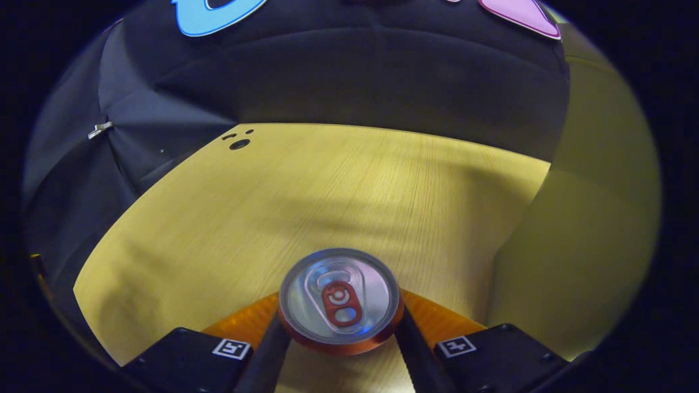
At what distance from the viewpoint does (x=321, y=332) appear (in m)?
0.082

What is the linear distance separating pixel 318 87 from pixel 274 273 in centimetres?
39.7

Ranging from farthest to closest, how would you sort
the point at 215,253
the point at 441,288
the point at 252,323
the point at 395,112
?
the point at 395,112 > the point at 215,253 > the point at 441,288 > the point at 252,323

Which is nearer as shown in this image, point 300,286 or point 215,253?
point 300,286

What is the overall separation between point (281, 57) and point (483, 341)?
503 mm

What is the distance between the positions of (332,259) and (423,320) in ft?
0.209

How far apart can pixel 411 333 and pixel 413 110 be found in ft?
1.354

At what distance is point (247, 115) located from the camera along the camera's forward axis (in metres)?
0.536

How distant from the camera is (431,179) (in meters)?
0.321

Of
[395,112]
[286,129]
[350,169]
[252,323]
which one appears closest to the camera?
[252,323]

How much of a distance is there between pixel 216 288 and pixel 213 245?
0.240 feet

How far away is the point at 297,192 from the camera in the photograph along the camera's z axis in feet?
1.045

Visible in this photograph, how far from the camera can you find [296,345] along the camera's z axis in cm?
14.8

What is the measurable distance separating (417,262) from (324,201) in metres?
0.155

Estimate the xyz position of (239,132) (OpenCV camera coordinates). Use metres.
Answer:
(-0.317, -0.215, 0.546)

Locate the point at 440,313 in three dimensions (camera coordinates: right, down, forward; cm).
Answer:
(5.3, 7.5, 9.8)

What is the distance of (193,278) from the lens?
20.4 centimetres

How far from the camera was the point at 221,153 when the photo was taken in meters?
0.453

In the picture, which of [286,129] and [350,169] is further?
[286,129]

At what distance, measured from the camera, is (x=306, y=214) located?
0.922ft

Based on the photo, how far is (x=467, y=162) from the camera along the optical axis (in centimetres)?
35.1

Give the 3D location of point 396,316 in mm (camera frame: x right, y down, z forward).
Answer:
(25, 70, 94)

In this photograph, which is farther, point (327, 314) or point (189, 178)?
point (189, 178)
